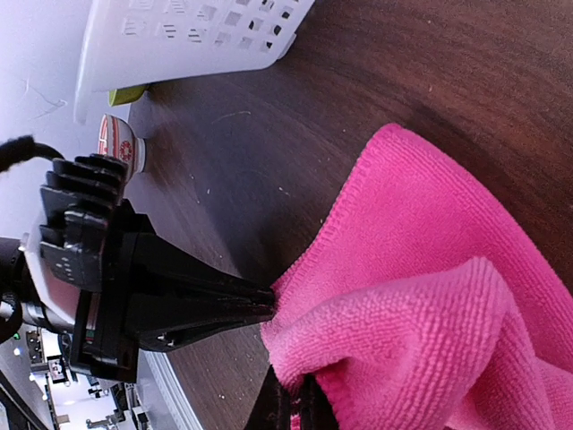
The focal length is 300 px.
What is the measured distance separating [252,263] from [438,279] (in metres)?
0.140

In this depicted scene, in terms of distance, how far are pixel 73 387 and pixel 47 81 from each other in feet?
11.729

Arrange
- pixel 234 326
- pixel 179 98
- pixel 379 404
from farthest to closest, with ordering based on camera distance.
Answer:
1. pixel 179 98
2. pixel 234 326
3. pixel 379 404

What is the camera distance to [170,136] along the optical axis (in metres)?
0.299

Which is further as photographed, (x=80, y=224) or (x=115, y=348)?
(x=115, y=348)

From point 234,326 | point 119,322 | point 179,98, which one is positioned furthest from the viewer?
point 179,98

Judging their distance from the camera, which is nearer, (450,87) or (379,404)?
(379,404)

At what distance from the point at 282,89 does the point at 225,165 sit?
7.5cm

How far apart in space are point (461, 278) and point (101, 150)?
0.425 metres

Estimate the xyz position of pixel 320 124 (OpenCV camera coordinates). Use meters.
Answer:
(0.014, -0.043, 0.142)

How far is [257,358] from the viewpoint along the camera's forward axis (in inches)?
7.73

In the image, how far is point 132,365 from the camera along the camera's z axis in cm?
13.6

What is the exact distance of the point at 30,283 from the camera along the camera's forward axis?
125 millimetres

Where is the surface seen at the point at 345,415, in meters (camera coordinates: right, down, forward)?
(0.013, 0.050, 0.063)

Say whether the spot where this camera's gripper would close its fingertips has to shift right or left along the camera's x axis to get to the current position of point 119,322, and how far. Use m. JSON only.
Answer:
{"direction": "left", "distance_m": 0.081}

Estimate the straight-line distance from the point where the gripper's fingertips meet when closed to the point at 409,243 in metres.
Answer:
0.060

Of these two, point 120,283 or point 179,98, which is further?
point 179,98

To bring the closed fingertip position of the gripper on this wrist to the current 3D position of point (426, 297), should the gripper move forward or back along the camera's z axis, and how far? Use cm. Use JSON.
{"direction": "back", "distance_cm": 3.0}

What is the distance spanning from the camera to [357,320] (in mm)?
68

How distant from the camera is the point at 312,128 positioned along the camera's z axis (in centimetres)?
14.7

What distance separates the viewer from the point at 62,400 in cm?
221.5

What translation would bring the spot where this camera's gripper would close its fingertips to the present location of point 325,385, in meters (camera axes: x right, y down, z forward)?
(0.007, -0.009, -0.021)

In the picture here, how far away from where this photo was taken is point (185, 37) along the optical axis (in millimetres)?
104

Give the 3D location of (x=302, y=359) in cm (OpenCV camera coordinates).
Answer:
(0.3, 3.8, 7.3)

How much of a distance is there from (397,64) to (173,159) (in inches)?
9.70

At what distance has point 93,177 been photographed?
7.5 cm

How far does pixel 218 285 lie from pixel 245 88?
0.414 feet
